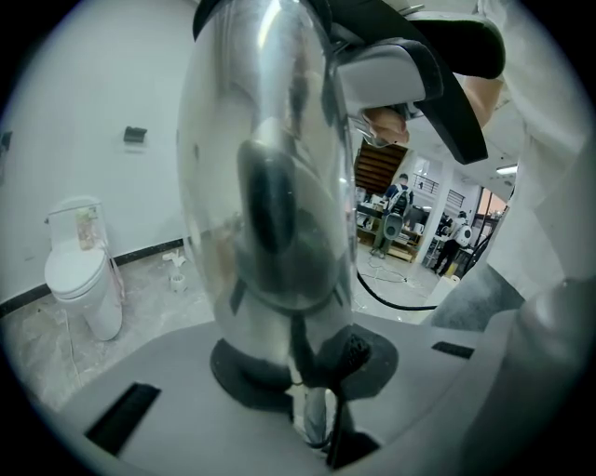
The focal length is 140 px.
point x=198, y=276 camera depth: 38.8 inches
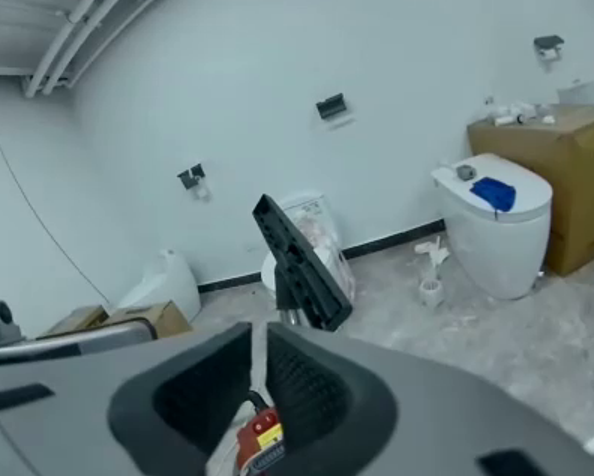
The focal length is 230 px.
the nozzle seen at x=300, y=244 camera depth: 11.0 inches
